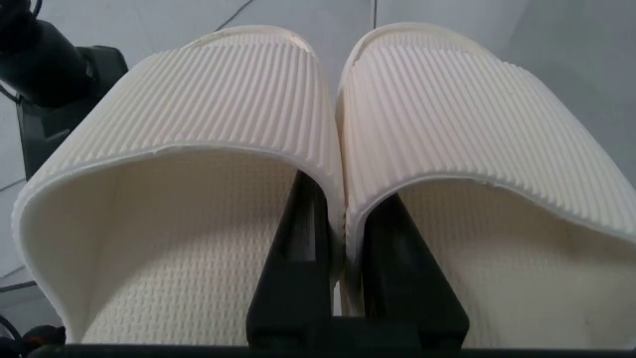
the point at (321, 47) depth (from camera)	892 mm
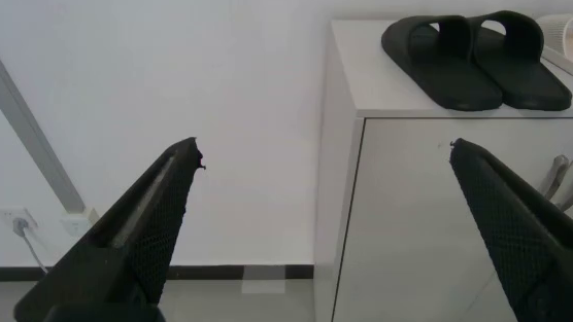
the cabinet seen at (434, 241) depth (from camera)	440 mm
